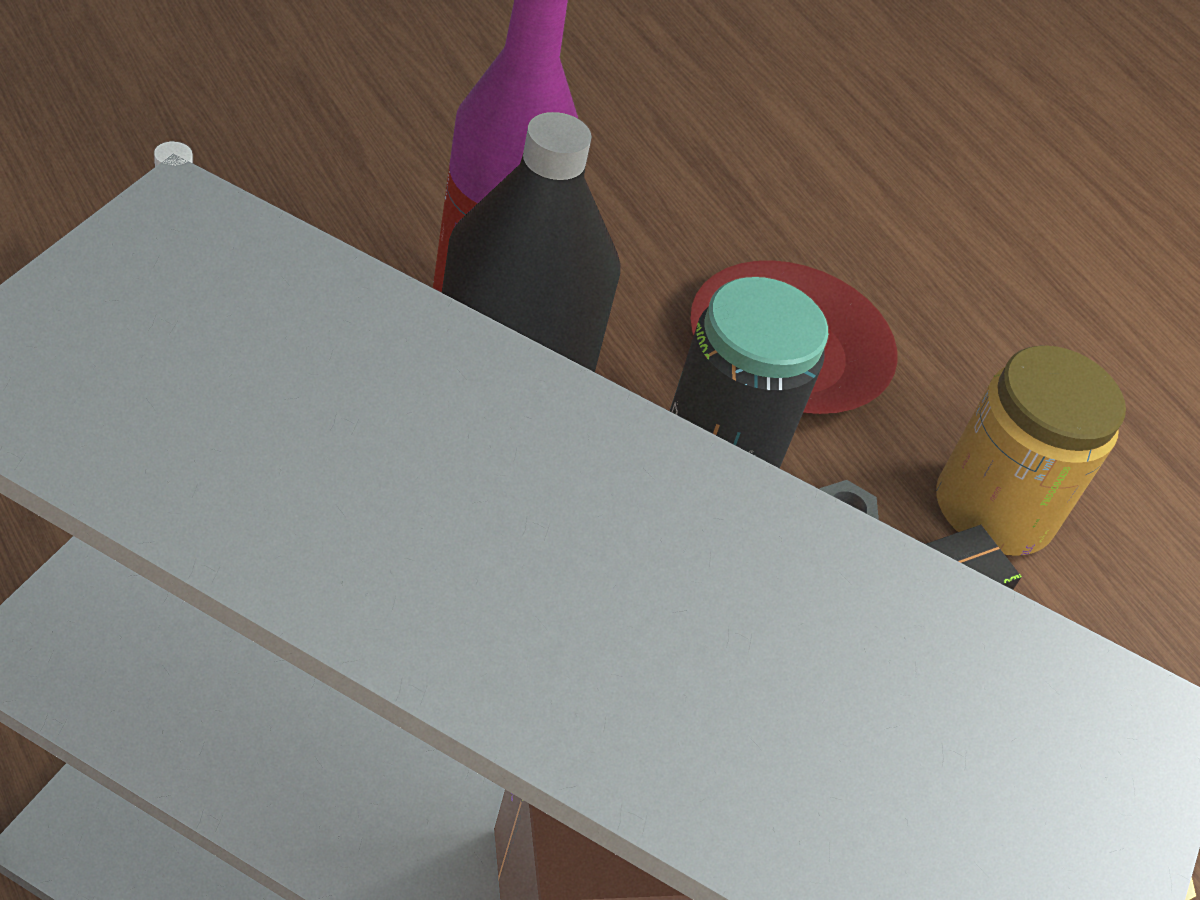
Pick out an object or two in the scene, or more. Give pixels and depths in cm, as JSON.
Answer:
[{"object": "jar", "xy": [753, 365], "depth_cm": 88.1}]

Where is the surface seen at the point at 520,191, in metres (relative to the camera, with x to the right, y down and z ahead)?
(-0.038, -0.123, 0.731)

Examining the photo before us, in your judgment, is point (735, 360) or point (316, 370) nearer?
point (316, 370)

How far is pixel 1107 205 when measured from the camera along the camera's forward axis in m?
1.292

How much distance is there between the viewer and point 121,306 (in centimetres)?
54.9

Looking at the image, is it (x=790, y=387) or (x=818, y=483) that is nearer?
(x=790, y=387)

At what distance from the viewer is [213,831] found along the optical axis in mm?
606

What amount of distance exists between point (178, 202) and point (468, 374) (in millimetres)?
136

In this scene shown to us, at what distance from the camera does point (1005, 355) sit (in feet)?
3.760

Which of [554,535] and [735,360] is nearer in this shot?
[554,535]

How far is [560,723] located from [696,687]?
0.047m

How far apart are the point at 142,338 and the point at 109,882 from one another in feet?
1.119

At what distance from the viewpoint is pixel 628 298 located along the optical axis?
1.112 meters

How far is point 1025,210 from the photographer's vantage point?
4.158 feet

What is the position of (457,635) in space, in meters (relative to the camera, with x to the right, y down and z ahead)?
(-0.045, 0.058, 0.485)

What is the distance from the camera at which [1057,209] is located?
50.24 inches

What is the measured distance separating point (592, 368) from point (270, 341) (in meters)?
0.283

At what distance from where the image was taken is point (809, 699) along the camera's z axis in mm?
493
